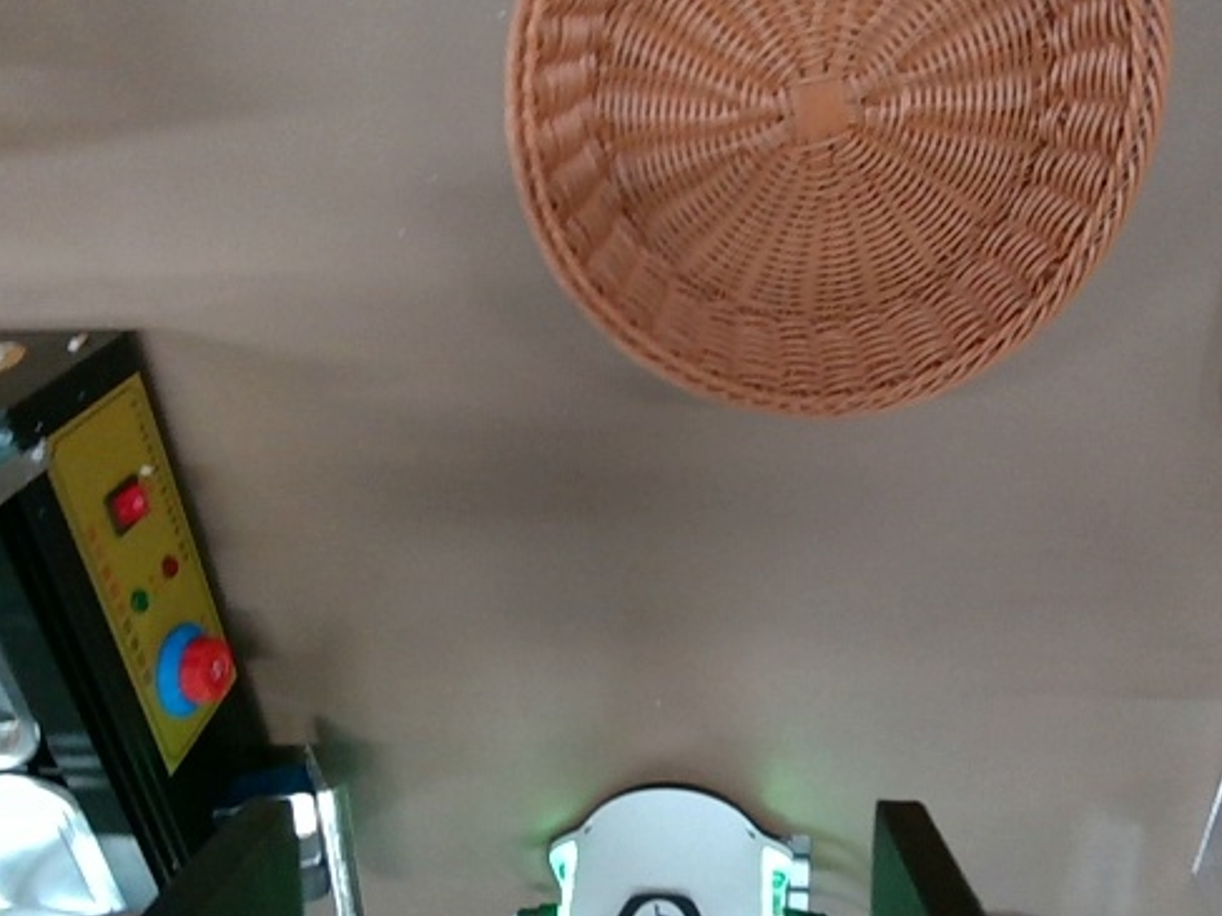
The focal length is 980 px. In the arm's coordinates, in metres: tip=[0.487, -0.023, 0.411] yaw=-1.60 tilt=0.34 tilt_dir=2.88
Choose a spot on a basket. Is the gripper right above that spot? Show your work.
Basket: pixel (836, 126)
Where the gripper would land: (700, 244)
Offset right in the picture: about 0.067 m
Offset up in the picture: about 0.059 m
Picture right, in the arm's axes = (cos(yaw), sin(yaw)) = (cos(-1.60), sin(-1.60)) = (-0.029, -1.000)
Picture up, in the arm's axes = (-sin(yaw), cos(yaw)) = (1.000, -0.029)
Move = offset right * picture right + offset up * picture up = 0.067 * (-0.029, -1.000) + 0.059 * (1.000, -0.029) = (0.057, -0.069) m
Goal = tip + move = (0.487, -0.023) + (0.057, -0.069) = (0.544, -0.092) m
Distance to move = sqrt(0.057^2 + (-0.069)^2) = 0.089 m
Lined up (within 0.02 m)? 0.089 >= 0.02, so no
